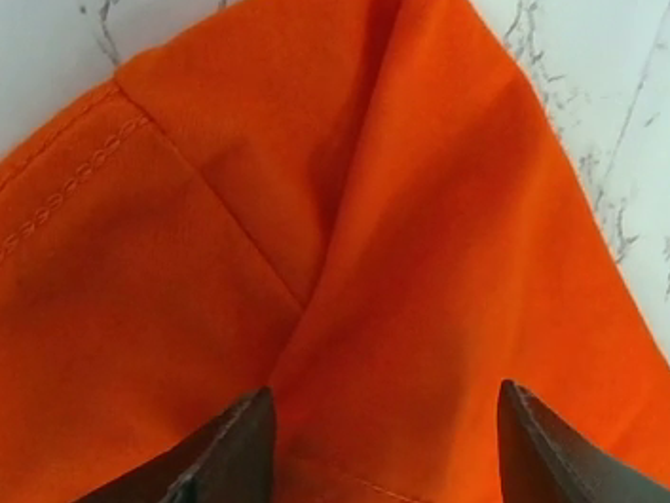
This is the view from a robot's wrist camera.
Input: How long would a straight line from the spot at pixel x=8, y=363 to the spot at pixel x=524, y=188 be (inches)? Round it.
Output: 4 in
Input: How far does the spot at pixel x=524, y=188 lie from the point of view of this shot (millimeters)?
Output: 158 mm
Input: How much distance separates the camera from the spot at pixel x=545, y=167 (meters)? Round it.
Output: 0.16 m
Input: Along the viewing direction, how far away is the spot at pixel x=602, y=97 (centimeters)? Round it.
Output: 19 cm
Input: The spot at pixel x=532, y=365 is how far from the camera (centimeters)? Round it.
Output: 18 cm
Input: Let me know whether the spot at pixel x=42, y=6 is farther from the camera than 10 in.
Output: Nope
